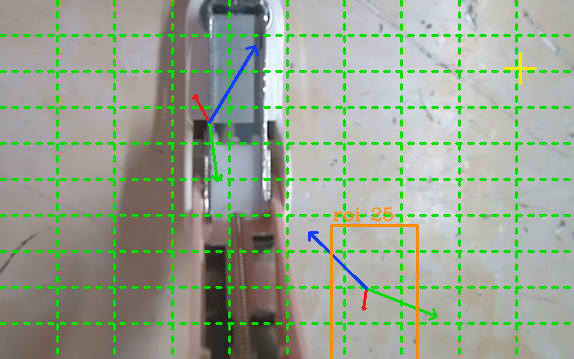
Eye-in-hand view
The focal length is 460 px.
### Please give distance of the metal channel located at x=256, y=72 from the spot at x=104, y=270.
approx 7.2 centimeters

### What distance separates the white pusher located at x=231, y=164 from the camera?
Roughly 11.9 centimeters from the viewpoint.

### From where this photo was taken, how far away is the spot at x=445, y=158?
Depth: 15.4 centimeters.

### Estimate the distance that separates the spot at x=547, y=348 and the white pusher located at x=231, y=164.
13.3 centimeters or so.

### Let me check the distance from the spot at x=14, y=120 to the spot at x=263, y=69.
Just about 7.2 centimeters.

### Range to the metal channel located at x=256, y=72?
Roughly 12.0 centimeters.

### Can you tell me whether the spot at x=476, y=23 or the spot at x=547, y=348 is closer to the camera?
The spot at x=476, y=23, by the look of it.

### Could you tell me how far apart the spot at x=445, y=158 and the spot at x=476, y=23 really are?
roughly 4.0 centimeters

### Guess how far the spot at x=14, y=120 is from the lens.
Estimated at 12.4 centimeters.

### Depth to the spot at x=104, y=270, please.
It's 13.7 centimeters away.

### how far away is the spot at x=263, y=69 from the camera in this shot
About 12.1 centimeters from the camera.

